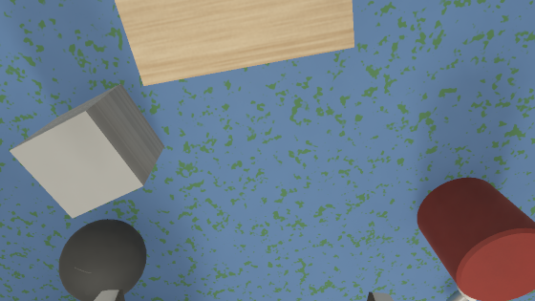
Find: distance between gripper tips and the cylinder. Roughly is fine. Write numbers in words.
Answer: Eleven centimetres.
How far must the arm move sideways so the gripper is aligned with the surface at (470, 160)? Roughly is fine. Write numbers in words.
Answer: Twelve centimetres to the right.
What move do the gripper fingers need, in their own frame, to reach the cube at (93, 152)? Roughly is fine. Write numbers in words.
Answer: Six centimetres to the left, five centimetres up and three centimetres forward.
Can you tell which is nearer the fingertips, the ball at (102, 259) or the surface at (27, 257)?
Answer: The ball at (102, 259).
If I'm looking through this camera, how far away is the surface at (470, 160)? Roughly is fine. Write numbers in words.
Answer: Eighteen centimetres.
